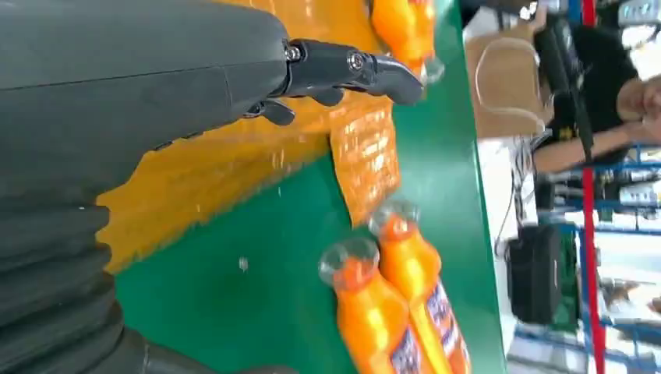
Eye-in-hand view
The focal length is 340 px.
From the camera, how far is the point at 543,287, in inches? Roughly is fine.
Roughly 34 inches

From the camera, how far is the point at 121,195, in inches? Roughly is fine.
Roughly 8 inches

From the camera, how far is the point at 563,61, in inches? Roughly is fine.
Roughly 23 inches

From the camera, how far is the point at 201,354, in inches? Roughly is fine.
Roughly 10 inches

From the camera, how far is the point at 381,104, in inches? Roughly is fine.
Roughly 17 inches

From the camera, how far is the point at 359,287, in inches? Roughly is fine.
Roughly 13 inches

